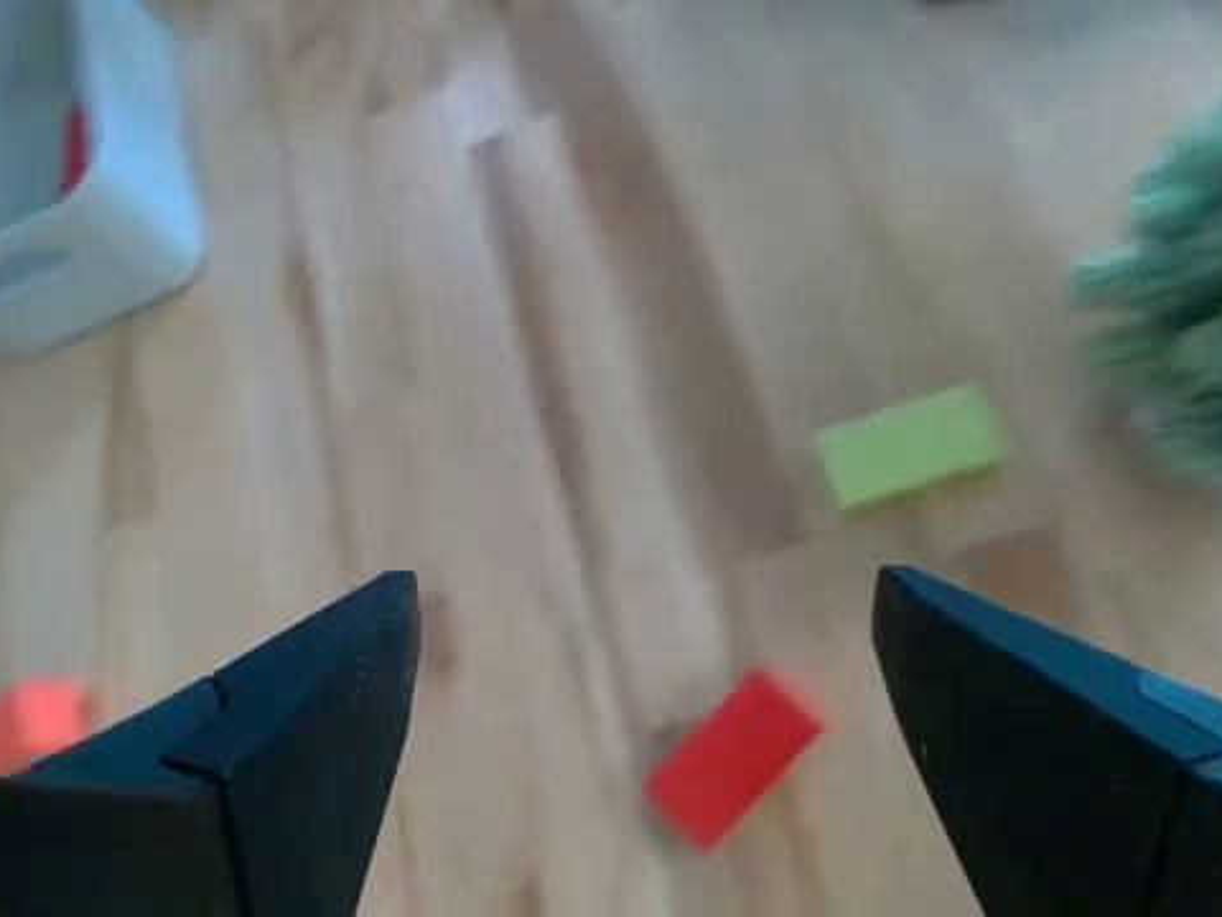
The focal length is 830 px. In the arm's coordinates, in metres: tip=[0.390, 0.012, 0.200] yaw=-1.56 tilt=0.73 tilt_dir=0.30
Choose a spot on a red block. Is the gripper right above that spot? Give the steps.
Red block: pixel (731, 755)
Where the gripper would land: (746, 693)
Error right in the picture ~ -0.006 m
Error up in the picture ~ -0.021 m
Picture right, in the arm's axes = (cos(yaw), sin(yaw)) = (cos(-1.56), sin(-1.56)) = (0.011, -1.000)
Picture up, in the arm's axes = (-sin(yaw), cos(yaw)) = (1.000, 0.011)
Move = error right * picture right + error up * picture up = -0.006 * (0.011, -1.000) + (-0.021) * (1.000, 0.011) = (-0.021, 0.006) m
Target = tip + move = (0.390, 0.012) + (-0.021, 0.006) = (0.369, 0.018) m
Length of the move = sqrt((-0.021)**2 + 0.006**2) = 0.022 m
Lined up (within 0.02 m)? 0.022 >= 0.02, so no
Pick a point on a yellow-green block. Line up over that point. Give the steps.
Yellow-green block: pixel (930, 441)
Where the gripper would land: (746, 693)
Error right in the picture ~ 0.071 m
Error up in the picture ~ 0.086 m
Picture right, in the arm's axes = (cos(yaw), sin(yaw)) = (cos(-1.56), sin(-1.56)) = (0.011, -1.000)
Picture up, in the arm's axes = (-sin(yaw), cos(yaw)) = (1.000, 0.011)
Move = error right * picture right + error up * picture up = 0.071 * (0.011, -1.000) + 0.086 * (1.000, 0.011) = (0.087, -0.070) m
Target = tip + move = (0.390, 0.012) + (0.087, -0.070) = (0.477, -0.058) m
Length of the move = sqrt(0.087**2 + (-0.070)**2) = 0.112 m
Already lined up (within 0.02 m)? 0.112 >= 0.02, so no
